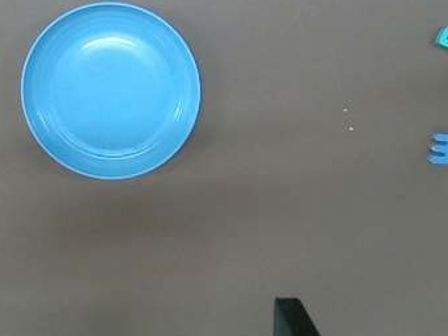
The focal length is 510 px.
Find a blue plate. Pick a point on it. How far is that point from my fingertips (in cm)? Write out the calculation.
Where the fingertips would meet: at (124, 309), depth ~ 16.4 cm
Blue plate: at (110, 78), depth ~ 58.0 cm
Ahead = object depth - fingertip depth = 58.0 - 16.4 = 41.6 cm
Right of the fingertips ~ -4.3 cm
Down from the fingertips ~ -10.5 cm
Total distance = sqrt(ahead**2 + right**2 + down**2) = sqrt(41.6**2 + (-4.3)**2 + (-10.5)**2) = 43.1 cm
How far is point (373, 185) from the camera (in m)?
0.616
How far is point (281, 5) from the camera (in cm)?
57.3
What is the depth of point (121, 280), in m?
0.633
